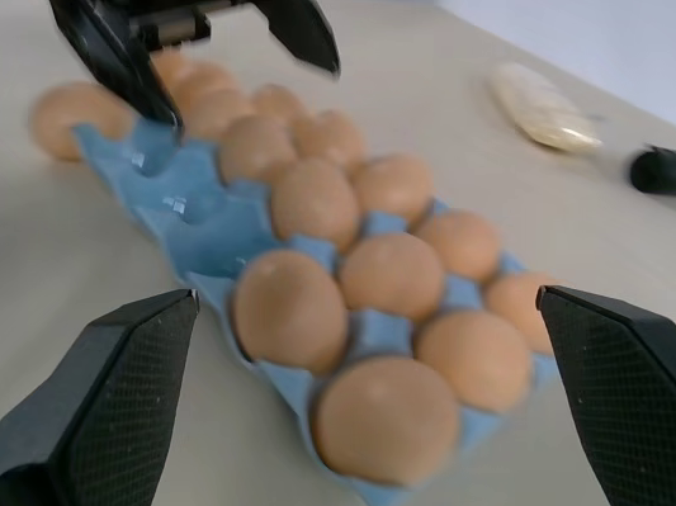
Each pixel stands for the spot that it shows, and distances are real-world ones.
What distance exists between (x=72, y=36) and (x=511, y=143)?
1.266 ft

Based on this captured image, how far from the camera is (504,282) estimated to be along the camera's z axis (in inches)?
9.00

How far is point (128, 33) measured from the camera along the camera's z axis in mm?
198

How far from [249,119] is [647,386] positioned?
0.24 meters

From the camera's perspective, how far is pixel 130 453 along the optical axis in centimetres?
7.0

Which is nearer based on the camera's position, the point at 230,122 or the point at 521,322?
the point at 521,322

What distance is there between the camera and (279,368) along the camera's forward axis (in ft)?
0.57

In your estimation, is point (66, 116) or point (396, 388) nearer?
point (396, 388)

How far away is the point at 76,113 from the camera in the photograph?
0.28m

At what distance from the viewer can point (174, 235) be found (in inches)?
8.60

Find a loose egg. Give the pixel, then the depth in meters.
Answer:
(65, 119), 0.277 meters

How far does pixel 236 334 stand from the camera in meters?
0.19

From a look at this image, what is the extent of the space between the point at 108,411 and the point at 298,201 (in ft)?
0.58

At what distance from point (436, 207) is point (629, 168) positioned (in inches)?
11.90

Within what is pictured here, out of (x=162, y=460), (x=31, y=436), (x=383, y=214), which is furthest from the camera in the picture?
(x=383, y=214)

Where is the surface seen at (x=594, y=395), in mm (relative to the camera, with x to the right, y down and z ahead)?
(42, 23, 81)

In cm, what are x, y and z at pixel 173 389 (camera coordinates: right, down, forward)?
(-2.9, 2.4, 8.9)

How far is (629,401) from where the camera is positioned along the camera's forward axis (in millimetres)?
71
